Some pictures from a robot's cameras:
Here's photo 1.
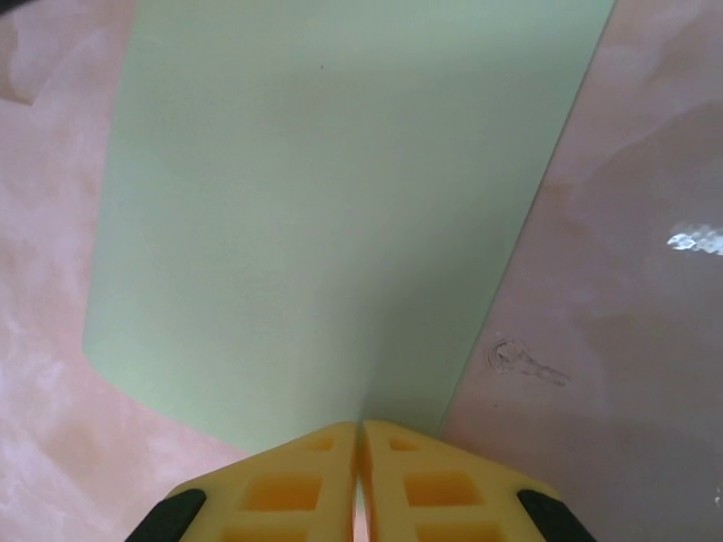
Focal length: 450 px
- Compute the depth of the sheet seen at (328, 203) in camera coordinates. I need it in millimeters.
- Around 88 millimeters.
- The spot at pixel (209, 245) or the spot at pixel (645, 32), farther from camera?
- The spot at pixel (209, 245).
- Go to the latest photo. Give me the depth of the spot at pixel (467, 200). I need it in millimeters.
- Around 78 millimeters.
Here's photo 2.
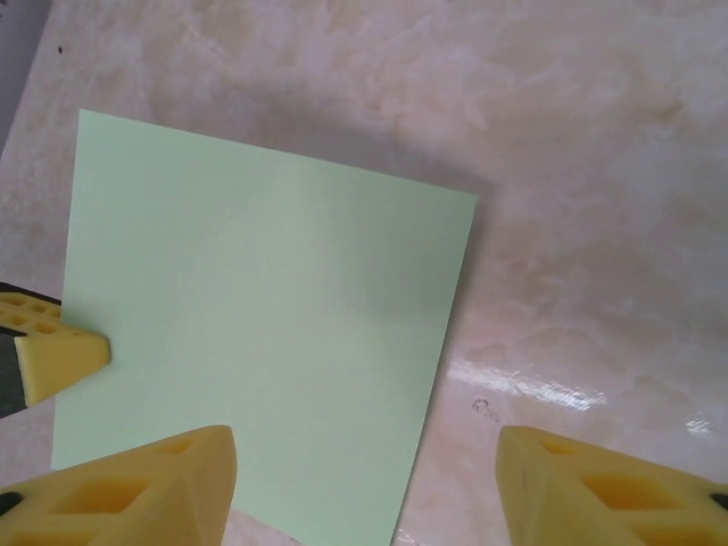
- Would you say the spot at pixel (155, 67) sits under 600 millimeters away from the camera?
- Yep.
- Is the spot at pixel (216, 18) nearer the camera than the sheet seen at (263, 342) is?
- Nope.
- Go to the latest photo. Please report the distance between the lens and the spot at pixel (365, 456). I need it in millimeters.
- Around 211 millimeters.
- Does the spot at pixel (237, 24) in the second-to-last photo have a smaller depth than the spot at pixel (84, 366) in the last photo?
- Yep.
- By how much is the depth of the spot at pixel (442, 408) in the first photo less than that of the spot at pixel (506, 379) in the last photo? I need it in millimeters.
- 117 millimeters.
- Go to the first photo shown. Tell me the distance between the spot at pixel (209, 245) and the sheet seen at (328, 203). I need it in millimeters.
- Around 32 millimeters.
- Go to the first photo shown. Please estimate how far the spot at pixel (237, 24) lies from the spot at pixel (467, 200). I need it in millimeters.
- Around 59 millimeters.
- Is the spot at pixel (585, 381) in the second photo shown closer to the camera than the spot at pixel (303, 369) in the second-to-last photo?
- Nope.
